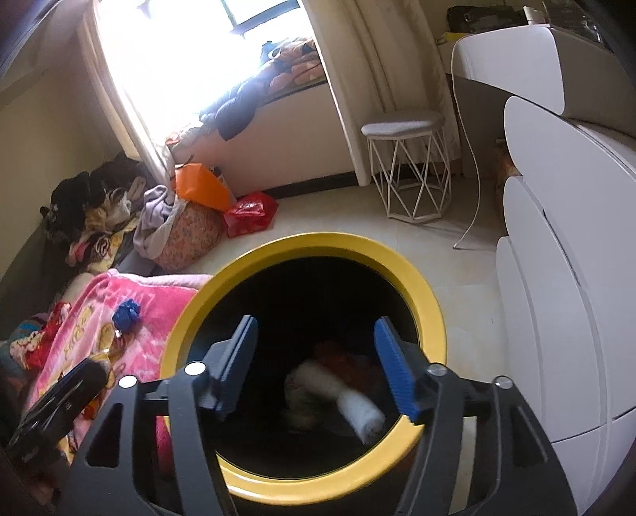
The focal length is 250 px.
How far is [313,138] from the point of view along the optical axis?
48.88 inches

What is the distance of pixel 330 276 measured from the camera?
27.9 centimetres

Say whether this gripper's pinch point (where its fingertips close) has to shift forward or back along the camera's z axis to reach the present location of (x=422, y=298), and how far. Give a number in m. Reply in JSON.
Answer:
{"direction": "forward", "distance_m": 0.048}

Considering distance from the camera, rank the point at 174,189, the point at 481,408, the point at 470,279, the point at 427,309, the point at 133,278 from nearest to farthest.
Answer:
the point at 481,408 < the point at 427,309 < the point at 133,278 < the point at 470,279 < the point at 174,189

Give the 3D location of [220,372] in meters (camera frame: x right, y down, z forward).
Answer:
(-0.034, 0.039, 0.074)

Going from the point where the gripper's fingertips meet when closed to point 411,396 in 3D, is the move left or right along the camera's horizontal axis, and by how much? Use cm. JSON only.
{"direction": "right", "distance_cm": 3.0}

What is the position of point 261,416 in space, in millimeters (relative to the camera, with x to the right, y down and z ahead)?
(-78, 218, 285)

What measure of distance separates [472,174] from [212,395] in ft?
4.55

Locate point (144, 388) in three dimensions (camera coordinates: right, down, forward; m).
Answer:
(-0.063, 0.047, 0.064)

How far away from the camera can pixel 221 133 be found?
130.5 cm

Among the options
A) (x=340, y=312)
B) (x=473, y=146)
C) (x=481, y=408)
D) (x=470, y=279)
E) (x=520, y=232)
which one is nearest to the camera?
(x=481, y=408)

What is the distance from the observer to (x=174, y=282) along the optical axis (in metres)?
0.38

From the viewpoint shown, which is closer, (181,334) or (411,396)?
(411,396)

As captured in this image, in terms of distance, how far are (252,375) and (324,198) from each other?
123.9cm

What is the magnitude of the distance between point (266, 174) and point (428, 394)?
1599mm

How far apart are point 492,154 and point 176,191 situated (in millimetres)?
1679

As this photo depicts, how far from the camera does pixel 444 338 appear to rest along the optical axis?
0.474ft

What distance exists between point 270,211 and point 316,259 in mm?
1290

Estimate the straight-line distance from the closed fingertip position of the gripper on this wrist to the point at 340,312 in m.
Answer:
0.18

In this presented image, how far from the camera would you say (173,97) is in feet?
5.46

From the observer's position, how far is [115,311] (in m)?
0.33

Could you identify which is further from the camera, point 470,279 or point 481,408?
point 470,279

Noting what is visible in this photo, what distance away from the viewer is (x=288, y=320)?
32.6cm

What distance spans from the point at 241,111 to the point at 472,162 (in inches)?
50.15

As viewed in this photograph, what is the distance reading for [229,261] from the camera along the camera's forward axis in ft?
4.31

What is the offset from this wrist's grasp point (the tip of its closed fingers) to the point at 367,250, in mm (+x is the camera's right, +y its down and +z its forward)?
(49, -46, 106)

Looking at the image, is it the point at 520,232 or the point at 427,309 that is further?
the point at 520,232
